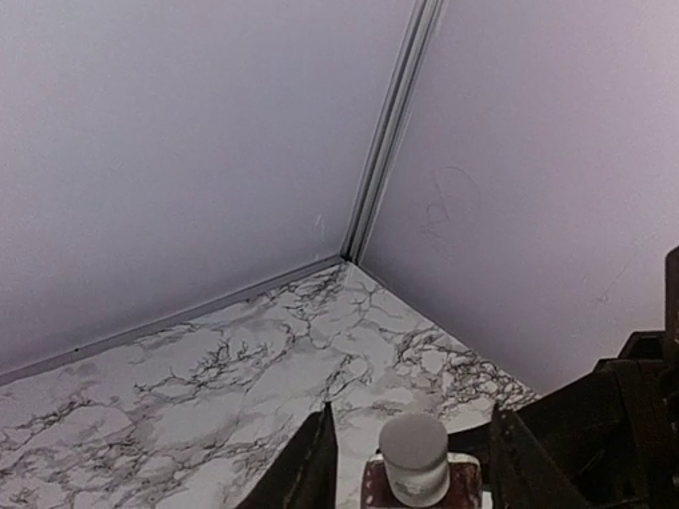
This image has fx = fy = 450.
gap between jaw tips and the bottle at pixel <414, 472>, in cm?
Close to 1.0 cm.
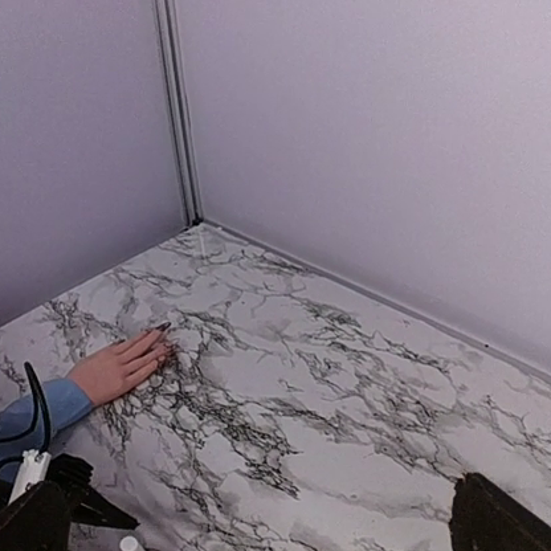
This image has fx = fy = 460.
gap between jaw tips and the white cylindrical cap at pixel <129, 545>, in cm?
Close to 29.9 cm.
